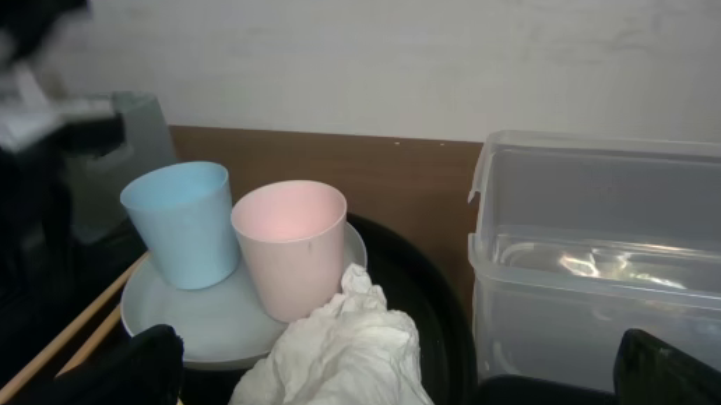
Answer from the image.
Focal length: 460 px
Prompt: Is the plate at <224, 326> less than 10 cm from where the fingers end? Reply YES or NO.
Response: NO

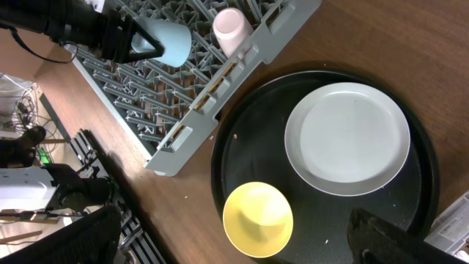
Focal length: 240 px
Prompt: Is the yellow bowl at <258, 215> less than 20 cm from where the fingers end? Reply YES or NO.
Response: NO

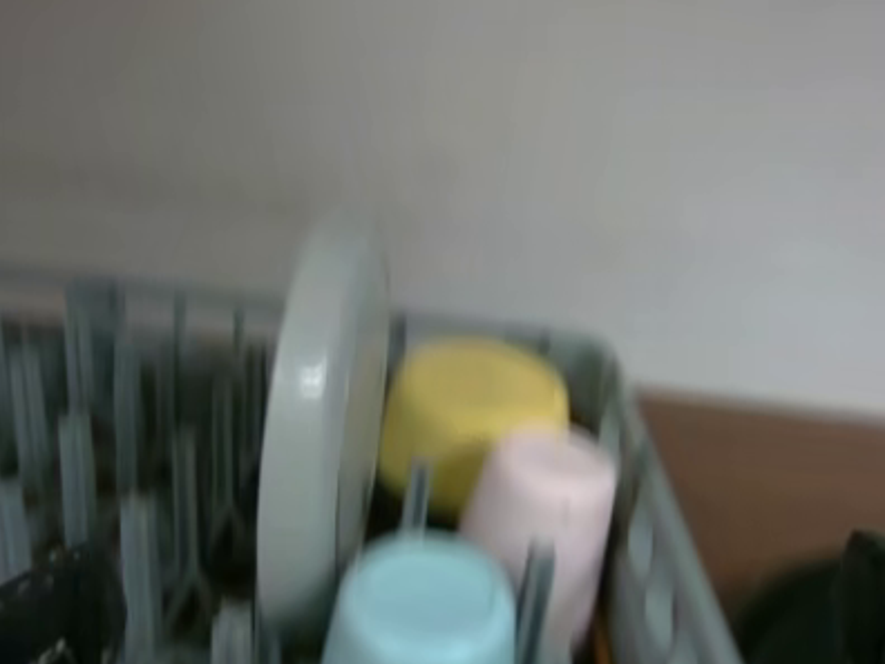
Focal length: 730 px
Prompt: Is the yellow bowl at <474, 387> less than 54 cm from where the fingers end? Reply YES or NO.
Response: YES

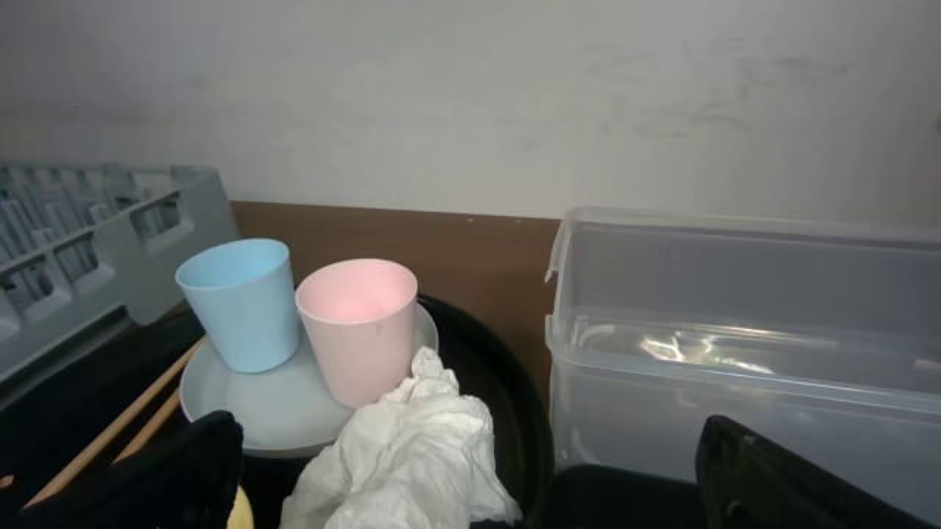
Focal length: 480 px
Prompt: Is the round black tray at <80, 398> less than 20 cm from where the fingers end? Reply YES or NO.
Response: NO

